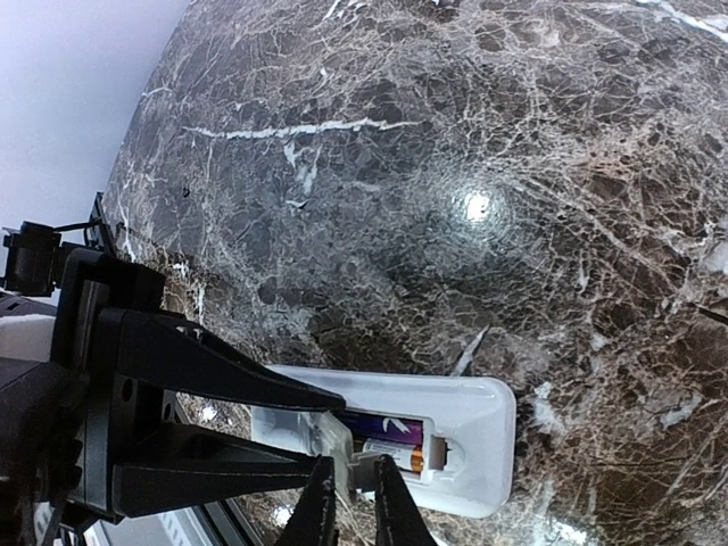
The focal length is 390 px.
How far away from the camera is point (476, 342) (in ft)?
0.448

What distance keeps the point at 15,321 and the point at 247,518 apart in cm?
18.2

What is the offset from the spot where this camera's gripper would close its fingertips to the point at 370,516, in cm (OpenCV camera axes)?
(0.7, 5.7, 5.8)

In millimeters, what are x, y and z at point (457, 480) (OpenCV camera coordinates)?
(34, 68, 112)

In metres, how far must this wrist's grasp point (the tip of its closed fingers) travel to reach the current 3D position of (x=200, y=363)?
0.056

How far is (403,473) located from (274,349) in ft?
0.345

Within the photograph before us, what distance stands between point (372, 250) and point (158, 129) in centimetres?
37.0

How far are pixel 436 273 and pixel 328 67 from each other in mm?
149

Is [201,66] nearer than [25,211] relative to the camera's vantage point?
Yes

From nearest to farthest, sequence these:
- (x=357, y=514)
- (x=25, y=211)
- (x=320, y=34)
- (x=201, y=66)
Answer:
(x=357, y=514)
(x=320, y=34)
(x=201, y=66)
(x=25, y=211)

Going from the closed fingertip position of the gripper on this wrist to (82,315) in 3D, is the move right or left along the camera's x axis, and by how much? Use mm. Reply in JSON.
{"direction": "left", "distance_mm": 88}

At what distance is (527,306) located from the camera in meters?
0.127

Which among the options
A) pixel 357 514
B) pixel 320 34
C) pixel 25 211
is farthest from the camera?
pixel 25 211

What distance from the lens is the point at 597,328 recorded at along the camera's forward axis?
109mm

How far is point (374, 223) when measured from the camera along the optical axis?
17.5 cm

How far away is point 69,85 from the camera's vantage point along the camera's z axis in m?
0.448

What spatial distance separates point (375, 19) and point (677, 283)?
0.205 metres

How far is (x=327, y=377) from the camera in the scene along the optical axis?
153mm

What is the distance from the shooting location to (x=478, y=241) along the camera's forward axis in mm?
142

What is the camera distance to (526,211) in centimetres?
13.1

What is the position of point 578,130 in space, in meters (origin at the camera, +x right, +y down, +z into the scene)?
(0.083, -0.053, 0.121)

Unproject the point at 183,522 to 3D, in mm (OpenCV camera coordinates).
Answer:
(-134, 197, 245)

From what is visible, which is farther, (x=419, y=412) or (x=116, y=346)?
(x=419, y=412)

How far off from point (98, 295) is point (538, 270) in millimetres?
149

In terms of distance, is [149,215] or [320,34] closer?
[320,34]

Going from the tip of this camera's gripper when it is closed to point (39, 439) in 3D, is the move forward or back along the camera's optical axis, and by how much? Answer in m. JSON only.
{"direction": "back", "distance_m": 0.041}

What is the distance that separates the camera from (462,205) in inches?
5.84
